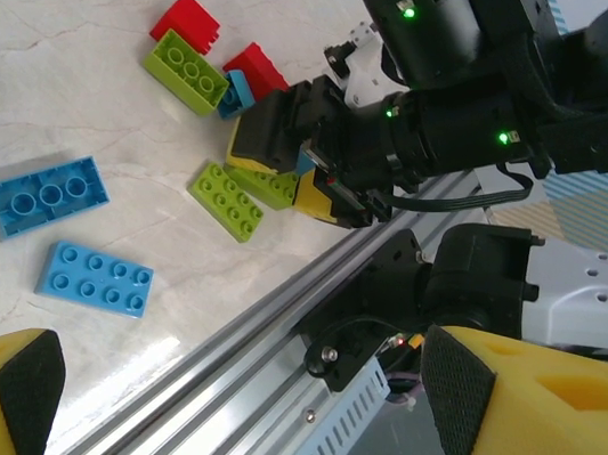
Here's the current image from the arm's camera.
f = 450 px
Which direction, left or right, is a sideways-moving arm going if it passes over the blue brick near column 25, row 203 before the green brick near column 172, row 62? right
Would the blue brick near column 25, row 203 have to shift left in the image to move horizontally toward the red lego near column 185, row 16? no
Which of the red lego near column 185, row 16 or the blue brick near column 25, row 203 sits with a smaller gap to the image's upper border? the red lego
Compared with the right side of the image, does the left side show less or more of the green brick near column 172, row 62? more
